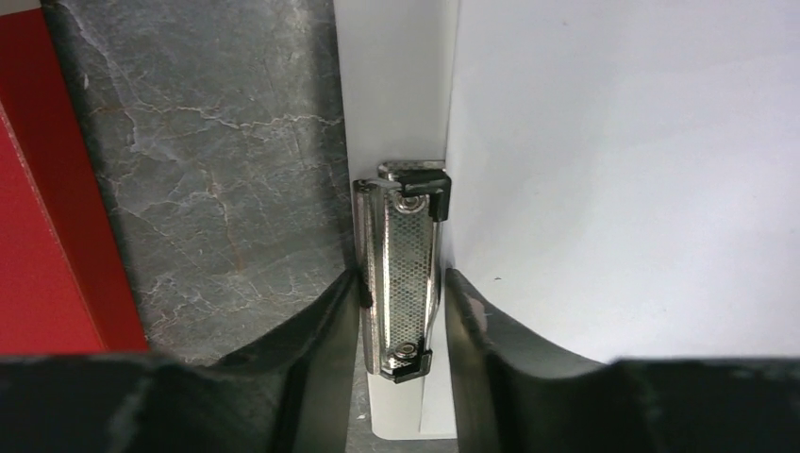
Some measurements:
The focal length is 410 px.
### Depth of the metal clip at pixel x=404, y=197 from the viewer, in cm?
12.6 centimetres

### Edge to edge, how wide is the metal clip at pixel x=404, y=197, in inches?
1.1 inches

